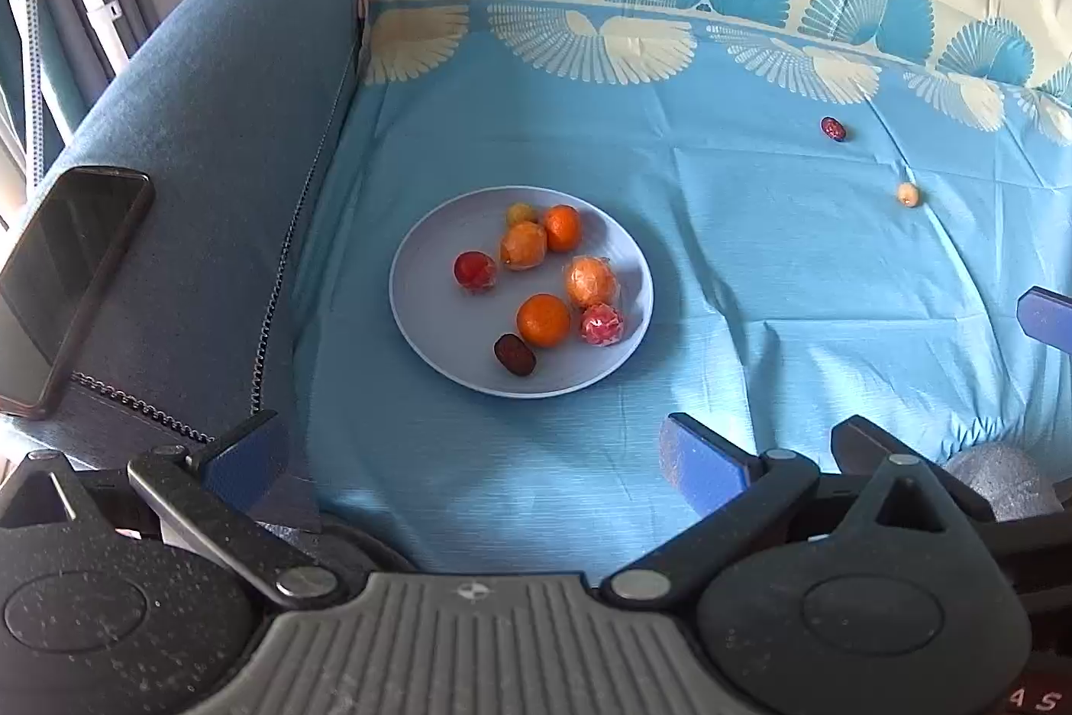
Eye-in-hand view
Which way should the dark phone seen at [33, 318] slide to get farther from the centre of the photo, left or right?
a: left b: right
a
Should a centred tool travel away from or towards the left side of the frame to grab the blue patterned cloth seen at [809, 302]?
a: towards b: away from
b
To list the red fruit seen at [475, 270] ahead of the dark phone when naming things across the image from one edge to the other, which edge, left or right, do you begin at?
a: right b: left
a
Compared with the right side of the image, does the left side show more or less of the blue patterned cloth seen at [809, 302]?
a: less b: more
a
